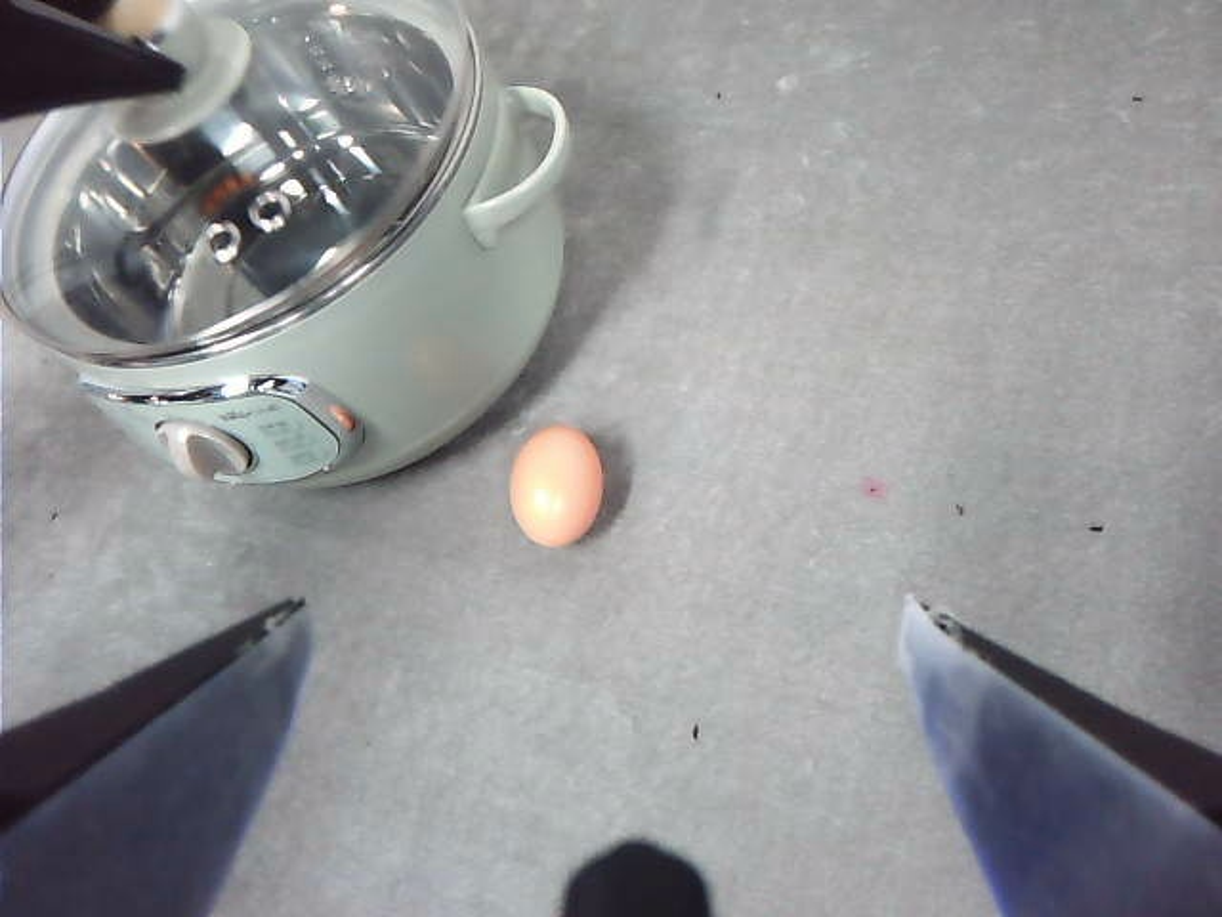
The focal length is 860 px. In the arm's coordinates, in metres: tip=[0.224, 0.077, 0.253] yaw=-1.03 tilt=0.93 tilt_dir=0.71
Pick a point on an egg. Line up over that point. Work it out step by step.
Egg: at (558, 467)
Where the gripper would land: (755, 832)
Gap right in the picture ≈ -0.074 m
Gap up in the picture ≈ 0.147 m
Picture right, in the arm's axes = (cos(yaw), sin(yaw)) = (cos(-1.03), sin(-1.03)) = (0.515, -0.857)
Picture up, in the arm's axes = (-sin(yaw), cos(yaw)) = (0.857, 0.515)
Move = gap right · picture right + gap up · picture up = -0.074 · (0.515, -0.857) + 0.147 · (0.857, 0.515) = (0.088, 0.139) m
New position = tip + move = (0.224, 0.077) + (0.088, 0.139) = (0.312, 0.216) m
Length of the move = √(0.088² + 0.139²) = 0.165 m
Lined up already (within 0.02 m)? 0.165 ≥ 0.02, so no
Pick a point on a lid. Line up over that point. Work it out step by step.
Lid: at (172, 220)
Where the gripper would land: (755, 832)
Gap right in the picture ≈ -0.274 m
Gap up in the picture ≈ 0.290 m
Picture right, in the arm's axes = (cos(yaw), sin(yaw)) = (cos(-1.03), sin(-1.03)) = (0.515, -0.857)
Picture up, in the arm's axes = (-sin(yaw), cos(yaw)) = (0.857, 0.515)
Move = gap right · picture right + gap up · picture up = -0.274 · (0.515, -0.857) + 0.290 · (0.857, 0.515) = (0.107, 0.384) m
New position = tip + move = (0.224, 0.077) + (0.107, 0.384) = (0.331, 0.461) m
Length of the move = √(0.107² + 0.384²) = 0.399 m
Lined up already (within 0.02 m)? 0.399 ≥ 0.02, so no
